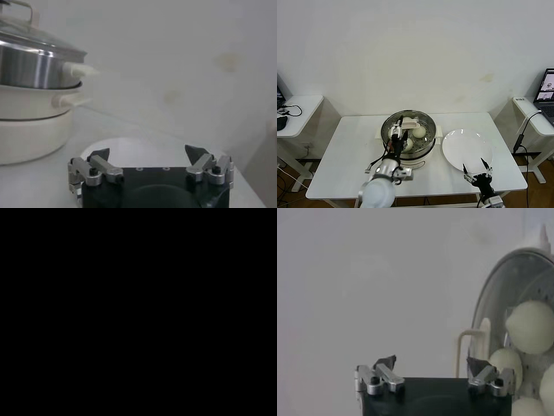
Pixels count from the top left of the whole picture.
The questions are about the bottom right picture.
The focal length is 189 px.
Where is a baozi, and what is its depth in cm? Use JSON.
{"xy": [532, 325], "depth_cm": 27.4}
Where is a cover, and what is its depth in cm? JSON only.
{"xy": [526, 276], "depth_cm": 28.8}
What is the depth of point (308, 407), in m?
0.557
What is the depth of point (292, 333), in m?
0.555
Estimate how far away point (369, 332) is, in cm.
57.2
